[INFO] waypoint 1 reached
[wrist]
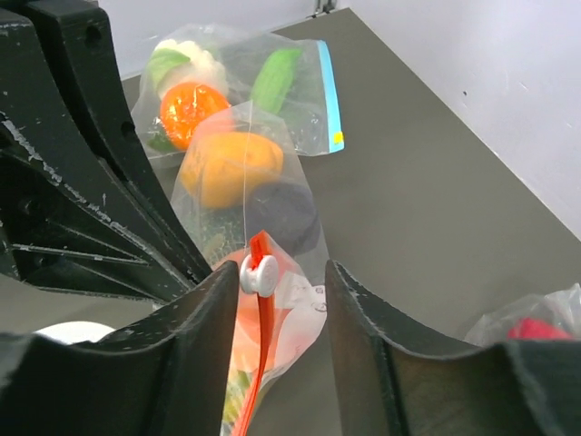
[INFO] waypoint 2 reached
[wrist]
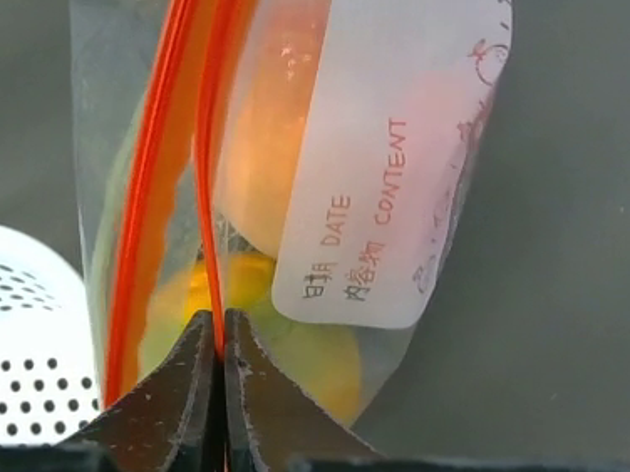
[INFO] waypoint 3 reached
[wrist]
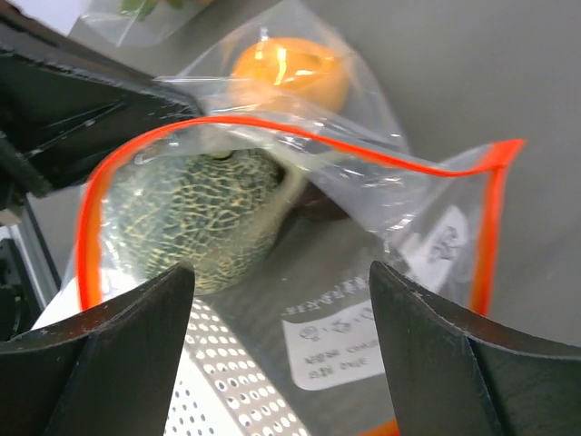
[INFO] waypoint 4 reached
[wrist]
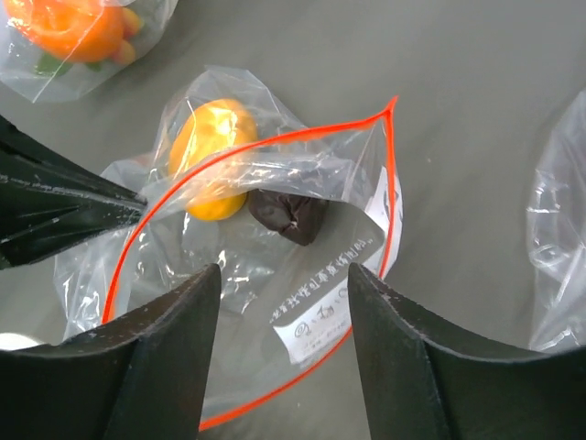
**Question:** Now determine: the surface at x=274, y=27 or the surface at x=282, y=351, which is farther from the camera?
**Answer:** surface at x=274, y=27

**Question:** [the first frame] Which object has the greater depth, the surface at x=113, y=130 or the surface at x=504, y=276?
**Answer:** surface at x=504, y=276

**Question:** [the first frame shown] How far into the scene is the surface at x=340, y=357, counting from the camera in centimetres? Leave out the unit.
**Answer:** 10

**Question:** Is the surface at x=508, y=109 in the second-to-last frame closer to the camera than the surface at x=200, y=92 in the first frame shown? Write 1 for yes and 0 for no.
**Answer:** 1

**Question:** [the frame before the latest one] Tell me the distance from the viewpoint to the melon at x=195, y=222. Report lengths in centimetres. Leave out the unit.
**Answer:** 18

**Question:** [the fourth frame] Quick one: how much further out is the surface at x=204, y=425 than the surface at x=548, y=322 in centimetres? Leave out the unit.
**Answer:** 7

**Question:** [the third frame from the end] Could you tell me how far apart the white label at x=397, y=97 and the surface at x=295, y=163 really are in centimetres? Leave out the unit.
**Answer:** 3

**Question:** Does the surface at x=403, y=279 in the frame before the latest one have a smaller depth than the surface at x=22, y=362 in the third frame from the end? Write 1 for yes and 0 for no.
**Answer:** 1

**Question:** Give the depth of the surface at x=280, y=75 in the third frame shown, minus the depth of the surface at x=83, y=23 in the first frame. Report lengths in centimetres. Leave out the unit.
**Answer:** 10

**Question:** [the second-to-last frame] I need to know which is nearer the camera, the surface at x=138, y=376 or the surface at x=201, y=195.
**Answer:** surface at x=138, y=376

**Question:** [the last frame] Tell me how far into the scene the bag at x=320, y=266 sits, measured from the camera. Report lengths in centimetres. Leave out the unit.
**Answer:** 27

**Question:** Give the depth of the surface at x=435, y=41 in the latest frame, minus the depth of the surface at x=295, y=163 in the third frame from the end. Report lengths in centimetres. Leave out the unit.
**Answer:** 11

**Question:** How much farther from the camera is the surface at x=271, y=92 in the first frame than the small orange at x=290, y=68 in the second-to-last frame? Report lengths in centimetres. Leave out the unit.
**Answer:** 27

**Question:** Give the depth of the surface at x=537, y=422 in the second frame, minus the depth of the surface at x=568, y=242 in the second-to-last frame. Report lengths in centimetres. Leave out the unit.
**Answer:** 12

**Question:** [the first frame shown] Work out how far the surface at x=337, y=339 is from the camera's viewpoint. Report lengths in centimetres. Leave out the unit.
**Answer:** 11

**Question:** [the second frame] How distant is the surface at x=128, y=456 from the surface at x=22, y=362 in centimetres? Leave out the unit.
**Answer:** 28

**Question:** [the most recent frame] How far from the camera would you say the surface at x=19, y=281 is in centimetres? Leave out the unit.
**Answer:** 36

